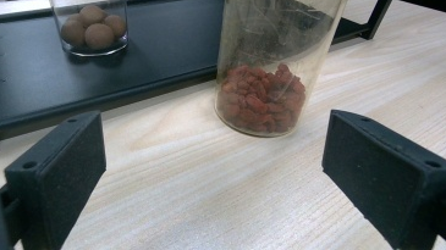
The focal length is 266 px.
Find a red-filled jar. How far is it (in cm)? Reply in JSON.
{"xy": [266, 61], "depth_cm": 14.9}
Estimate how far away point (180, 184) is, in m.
0.147
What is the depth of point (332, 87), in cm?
23.0
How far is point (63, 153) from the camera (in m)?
0.066
